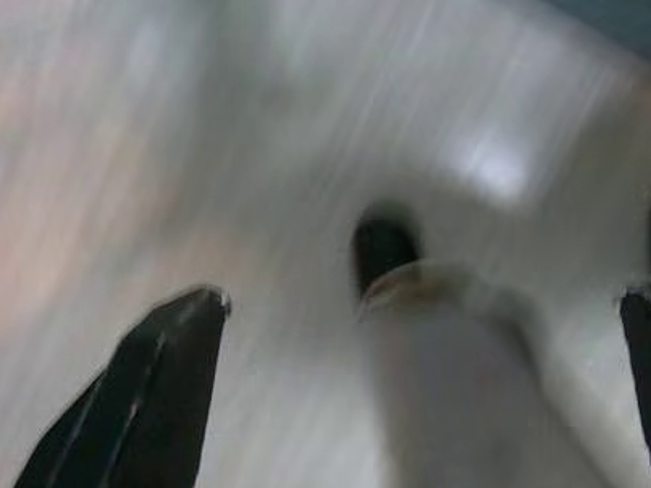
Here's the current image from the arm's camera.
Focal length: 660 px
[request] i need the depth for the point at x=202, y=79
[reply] 24.2in
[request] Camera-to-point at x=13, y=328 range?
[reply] 26.2in
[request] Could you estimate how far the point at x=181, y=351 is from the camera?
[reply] 3.6in
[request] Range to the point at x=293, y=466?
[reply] 26.0in
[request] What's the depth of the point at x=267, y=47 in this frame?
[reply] 23.8in
